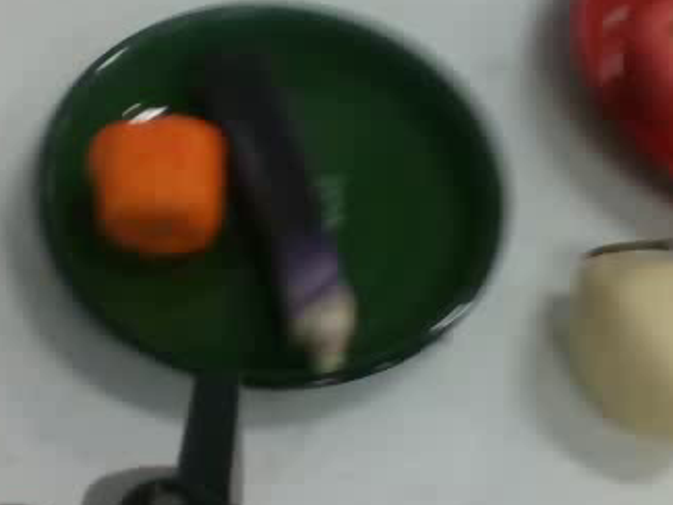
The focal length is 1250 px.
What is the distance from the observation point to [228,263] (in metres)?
0.584

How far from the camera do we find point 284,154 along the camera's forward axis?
0.580m

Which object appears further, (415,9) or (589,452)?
(415,9)

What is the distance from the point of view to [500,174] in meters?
0.593

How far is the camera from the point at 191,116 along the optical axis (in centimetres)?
62.7

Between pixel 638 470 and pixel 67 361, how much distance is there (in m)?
0.254

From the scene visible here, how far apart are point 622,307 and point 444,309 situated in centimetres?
7.8

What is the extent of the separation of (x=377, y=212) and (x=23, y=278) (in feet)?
0.555

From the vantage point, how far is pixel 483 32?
26.51 inches

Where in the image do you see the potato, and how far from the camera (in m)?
[667,344], 0.523 m

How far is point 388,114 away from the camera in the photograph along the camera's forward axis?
62.9cm

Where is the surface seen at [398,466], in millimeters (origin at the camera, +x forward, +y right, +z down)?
(545, 27, 92)

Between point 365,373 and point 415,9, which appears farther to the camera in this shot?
point 415,9

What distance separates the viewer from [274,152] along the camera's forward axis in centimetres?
58.1

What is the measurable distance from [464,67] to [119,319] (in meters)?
0.233

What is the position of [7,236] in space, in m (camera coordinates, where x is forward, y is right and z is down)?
(0.587, -0.155, -0.007)

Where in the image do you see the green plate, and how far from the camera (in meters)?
(419, 187), 0.609 meters

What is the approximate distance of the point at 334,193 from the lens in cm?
60.5
